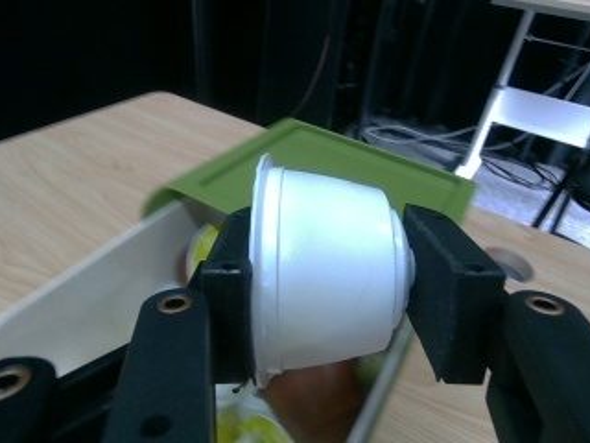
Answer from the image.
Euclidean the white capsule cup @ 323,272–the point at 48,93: 121 cm
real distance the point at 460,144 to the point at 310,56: 101 cm
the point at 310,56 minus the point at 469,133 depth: -57 cm
